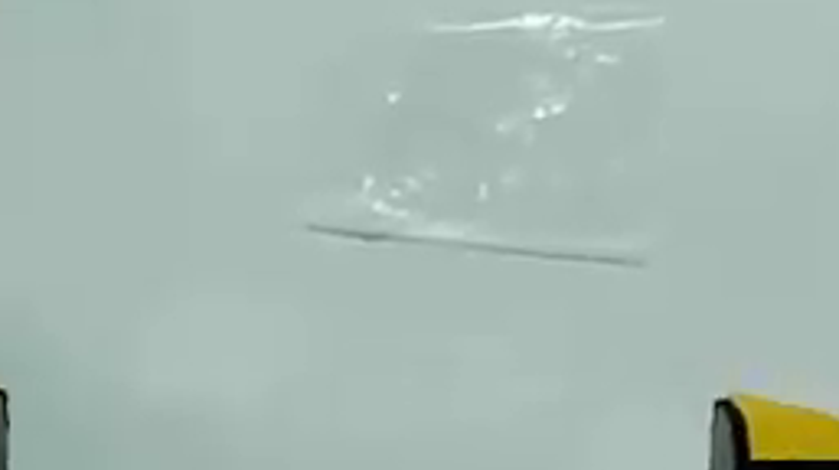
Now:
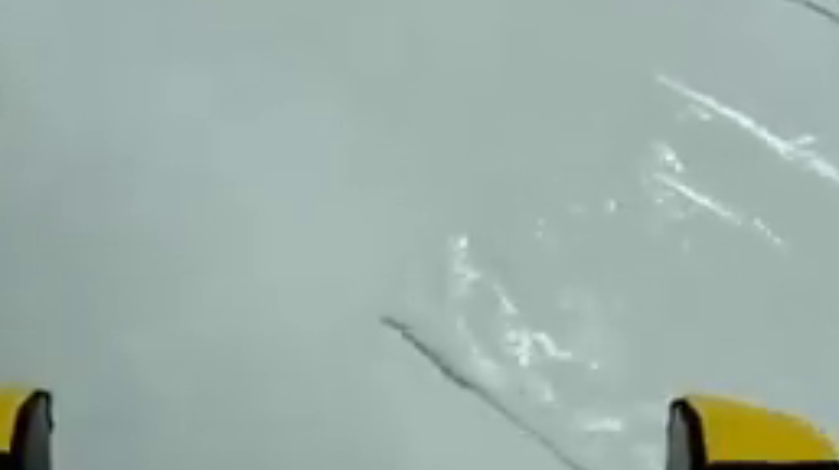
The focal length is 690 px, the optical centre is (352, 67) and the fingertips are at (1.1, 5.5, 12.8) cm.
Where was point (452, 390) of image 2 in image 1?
[378, 246]
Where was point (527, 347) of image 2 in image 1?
[397, 196]
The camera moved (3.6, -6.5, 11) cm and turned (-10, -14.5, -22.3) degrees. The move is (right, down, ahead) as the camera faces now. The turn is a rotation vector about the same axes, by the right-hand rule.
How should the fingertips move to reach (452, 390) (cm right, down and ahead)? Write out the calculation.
Match in image 1: (378, 246)
Lens distortion: too large to triangulate
Depth ≈ 22.0 cm
Right of the camera ≈ 3.5 cm
Down from the camera ≈ 11.2 cm
From the fingertips = (right, down, depth) - fingertips = (3.5, 11.2, 22.0) - (1.1, 5.5, 12.8) = (2.4, 5.7, 9.2) cm
Between the fingers? no
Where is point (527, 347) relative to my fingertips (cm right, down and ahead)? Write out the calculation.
Match in image 1: (397, 196)
Lens distortion: too large to triangulate
Depth ≈ 23.0 cm
Right of the camera ≈ 6.3 cm
Down from the camera ≈ 10.2 cm
From the fingertips = (right, down, depth) - fingertips = (6.3, 10.2, 23.0) - (1.1, 5.5, 12.8) = (5.2, 4.7, 10.2) cm
Between the fingers? no
